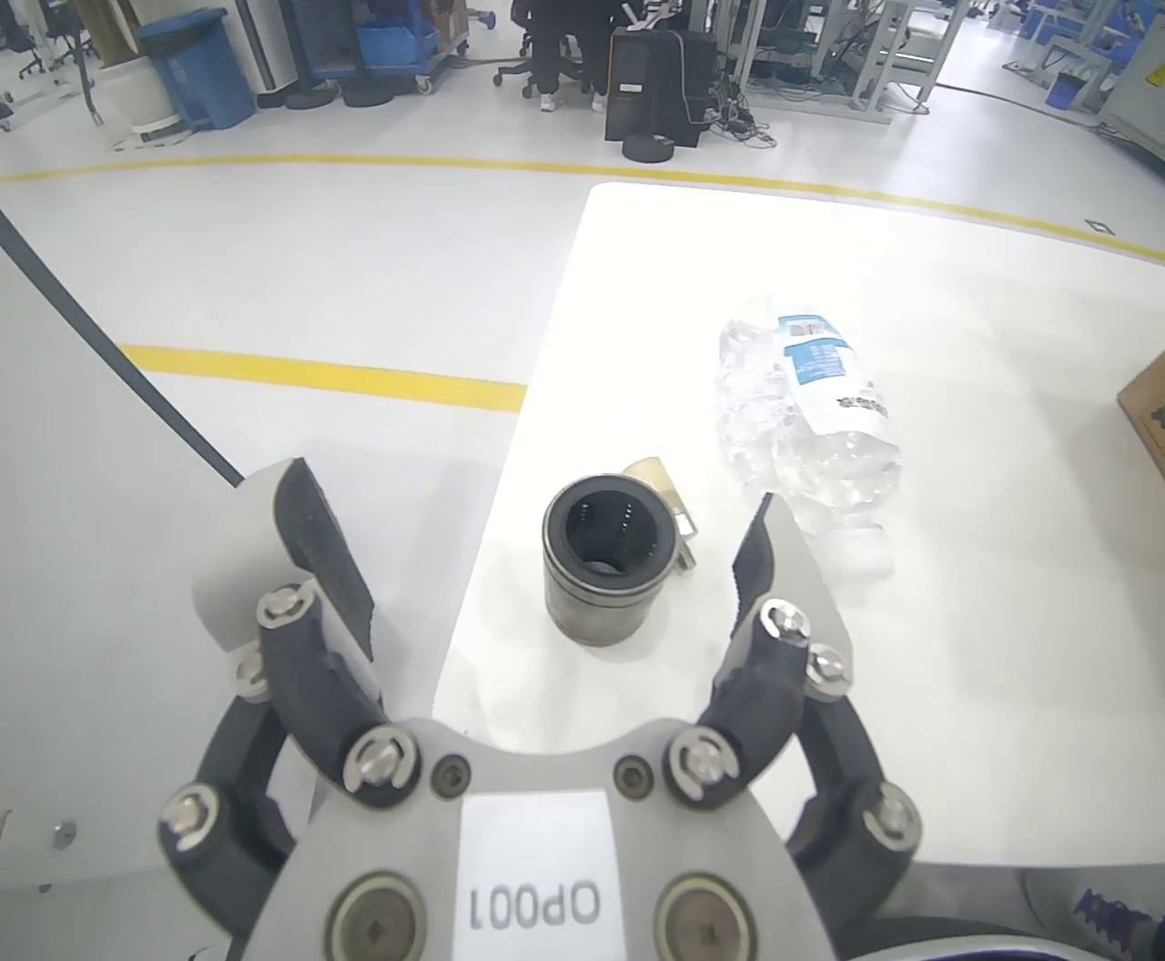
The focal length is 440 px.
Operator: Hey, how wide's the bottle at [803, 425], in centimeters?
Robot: 8.1 cm
